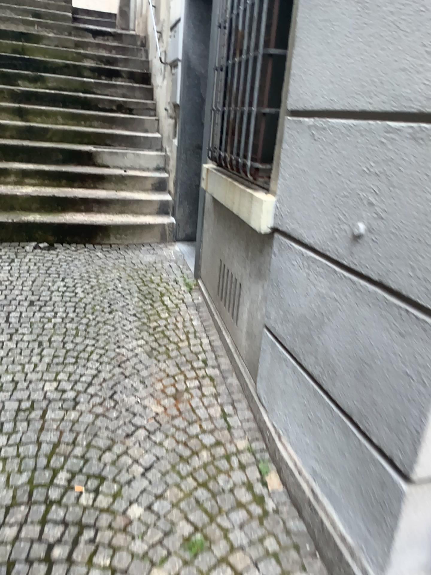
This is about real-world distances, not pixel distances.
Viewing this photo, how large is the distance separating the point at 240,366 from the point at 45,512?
104cm

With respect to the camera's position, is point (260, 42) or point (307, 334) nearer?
point (307, 334)

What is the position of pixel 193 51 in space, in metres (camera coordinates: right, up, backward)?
(-0.18, 1.89, -3.93)

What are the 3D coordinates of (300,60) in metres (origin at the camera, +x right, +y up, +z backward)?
(0.28, 0.72, -1.55)

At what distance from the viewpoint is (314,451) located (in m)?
1.52

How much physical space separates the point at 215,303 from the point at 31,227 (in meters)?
2.04

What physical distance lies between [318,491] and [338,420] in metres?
0.28

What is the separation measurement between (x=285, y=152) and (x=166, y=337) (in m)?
1.30

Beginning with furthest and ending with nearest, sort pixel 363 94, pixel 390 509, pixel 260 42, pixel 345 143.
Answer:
pixel 260 42 > pixel 345 143 > pixel 363 94 > pixel 390 509

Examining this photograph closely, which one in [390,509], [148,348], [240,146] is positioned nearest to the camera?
[390,509]

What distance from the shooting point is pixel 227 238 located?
8.26 feet

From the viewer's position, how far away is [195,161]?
404 centimetres

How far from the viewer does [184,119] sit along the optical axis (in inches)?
164

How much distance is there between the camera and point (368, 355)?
1.24m

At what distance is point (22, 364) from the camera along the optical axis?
226 cm

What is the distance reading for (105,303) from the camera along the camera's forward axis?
291cm

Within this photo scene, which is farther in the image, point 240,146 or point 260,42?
point 240,146

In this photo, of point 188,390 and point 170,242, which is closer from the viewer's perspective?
point 188,390

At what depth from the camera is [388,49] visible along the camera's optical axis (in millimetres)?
1160

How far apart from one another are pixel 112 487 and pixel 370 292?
3.54 ft

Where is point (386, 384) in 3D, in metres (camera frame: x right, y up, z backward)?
(0.42, -0.25, -1.18)

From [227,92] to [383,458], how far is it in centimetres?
181

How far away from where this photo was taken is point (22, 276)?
317cm
